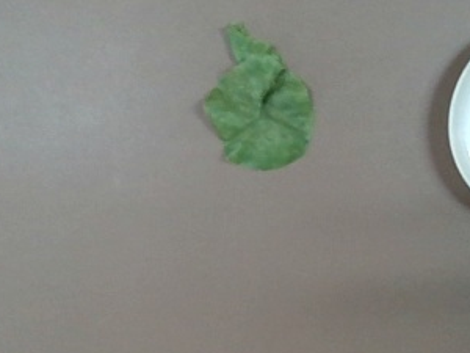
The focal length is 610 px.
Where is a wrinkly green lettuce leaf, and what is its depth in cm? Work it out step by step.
Position in the image: (259, 109)
Endpoints: (243, 166), (277, 53)
Span in pixels = √((277 − 243)² + (166 − 53)²) = 118 px
True span ≈ 11.4 cm
Distance = focal length × true span ÷ span in pixels = 610 × 11.4 ÷ 118 = 58.9 cm
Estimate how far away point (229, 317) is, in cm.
64.5
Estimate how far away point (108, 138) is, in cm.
61.5
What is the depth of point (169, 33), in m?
0.598
